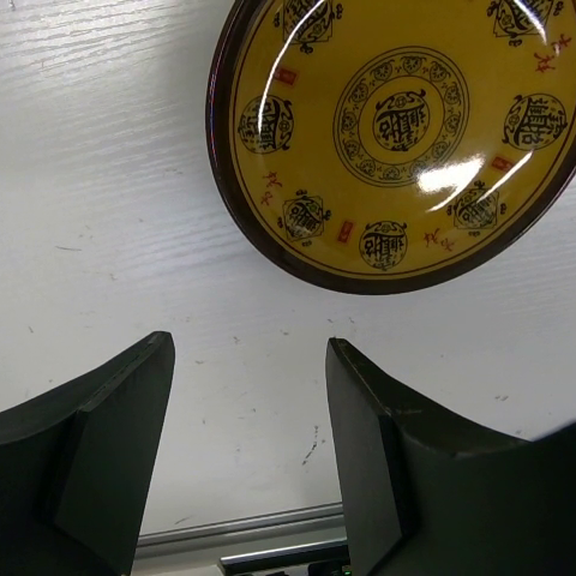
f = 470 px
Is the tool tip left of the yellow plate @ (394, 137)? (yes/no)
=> yes
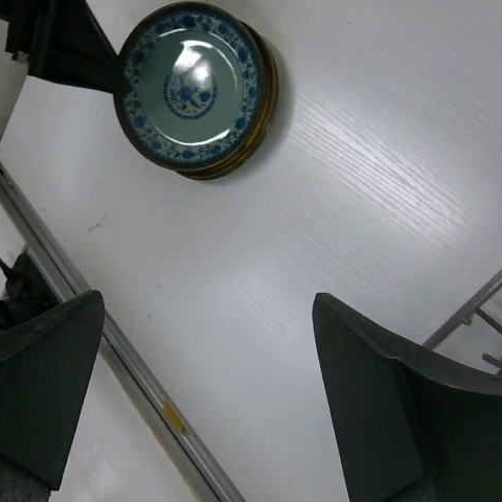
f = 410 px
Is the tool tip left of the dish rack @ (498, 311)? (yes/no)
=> yes
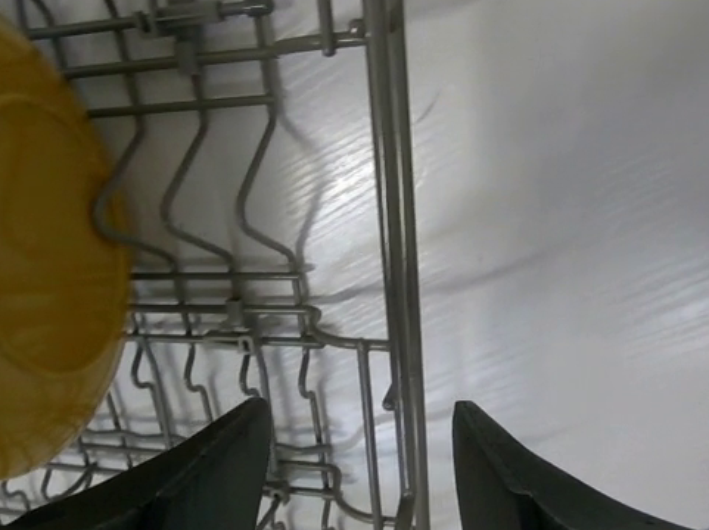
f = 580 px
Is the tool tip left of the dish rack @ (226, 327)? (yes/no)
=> no
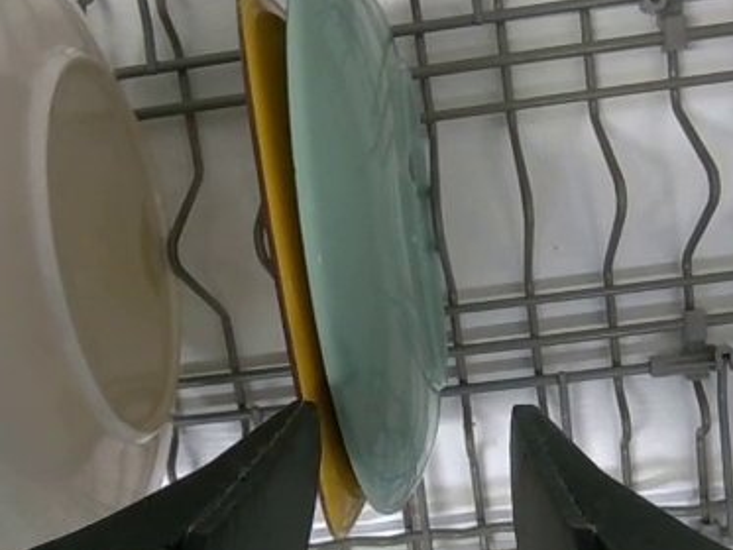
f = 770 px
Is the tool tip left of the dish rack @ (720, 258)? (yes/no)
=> yes
